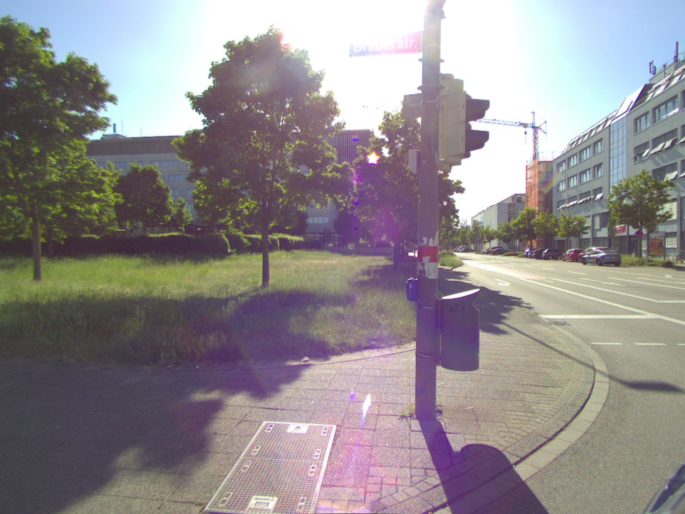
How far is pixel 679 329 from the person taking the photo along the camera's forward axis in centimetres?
841

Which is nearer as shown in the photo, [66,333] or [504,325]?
[66,333]

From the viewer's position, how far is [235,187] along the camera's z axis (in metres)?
16.3

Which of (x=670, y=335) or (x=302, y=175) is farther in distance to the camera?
(x=302, y=175)

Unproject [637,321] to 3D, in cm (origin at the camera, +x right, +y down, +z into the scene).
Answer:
(657, 139, 930)

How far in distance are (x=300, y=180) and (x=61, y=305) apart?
8872 mm

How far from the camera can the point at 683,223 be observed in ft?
144

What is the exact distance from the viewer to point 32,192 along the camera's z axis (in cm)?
1544

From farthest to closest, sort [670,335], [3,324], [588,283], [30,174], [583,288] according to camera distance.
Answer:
[588,283], [583,288], [30,174], [670,335], [3,324]

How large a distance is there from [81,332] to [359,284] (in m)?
7.79

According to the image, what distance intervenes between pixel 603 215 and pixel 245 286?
63.1 meters

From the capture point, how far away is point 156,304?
8.30m

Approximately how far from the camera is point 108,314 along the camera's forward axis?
7.64 m

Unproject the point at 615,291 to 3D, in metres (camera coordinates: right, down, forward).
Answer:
(9.91, 1.21, 15.18)

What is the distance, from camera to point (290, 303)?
32.9ft

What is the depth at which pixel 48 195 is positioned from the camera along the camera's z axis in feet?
53.4

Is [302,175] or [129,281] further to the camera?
[129,281]

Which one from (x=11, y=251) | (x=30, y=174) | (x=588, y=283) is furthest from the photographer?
(x=11, y=251)

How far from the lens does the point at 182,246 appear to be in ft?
124

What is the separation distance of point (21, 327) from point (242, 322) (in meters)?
3.32

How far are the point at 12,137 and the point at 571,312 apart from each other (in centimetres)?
2103

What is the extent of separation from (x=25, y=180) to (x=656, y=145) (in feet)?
195

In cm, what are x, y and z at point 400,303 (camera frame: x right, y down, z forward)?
(135, 103, 980)
